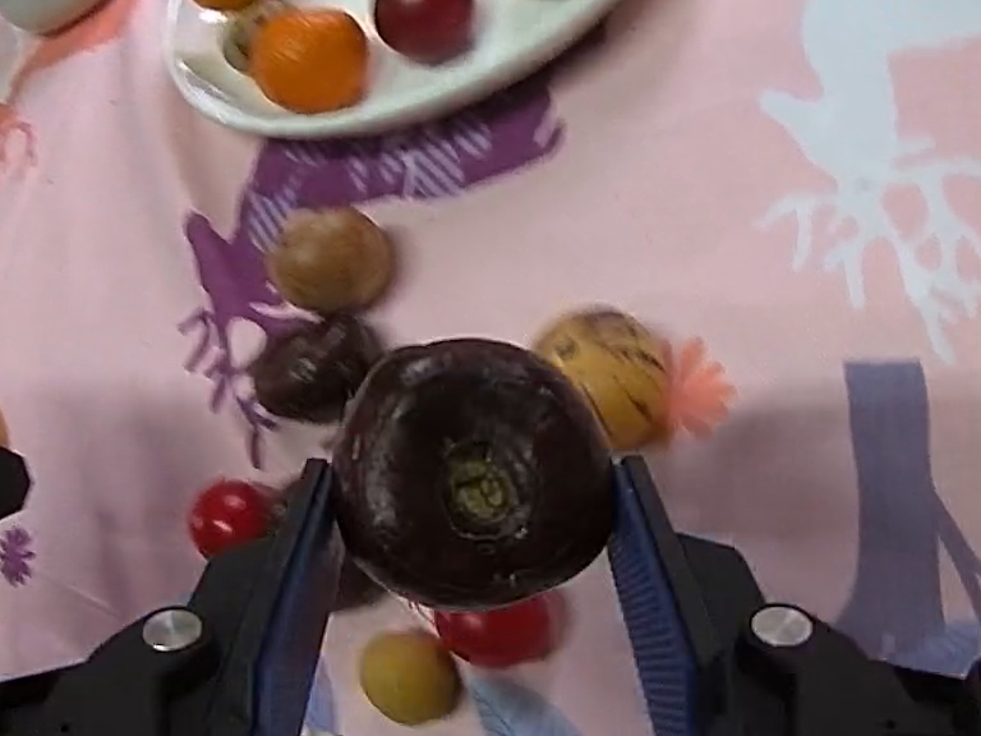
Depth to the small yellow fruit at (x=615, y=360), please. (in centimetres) Approximately 20.3 centimetres.
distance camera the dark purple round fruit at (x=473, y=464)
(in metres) I'd say 0.111 metres.
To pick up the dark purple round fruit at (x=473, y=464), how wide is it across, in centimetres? Around 4.0 centimetres, I'd say.
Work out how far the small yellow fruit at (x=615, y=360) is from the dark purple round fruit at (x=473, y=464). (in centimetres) 9.9 centimetres
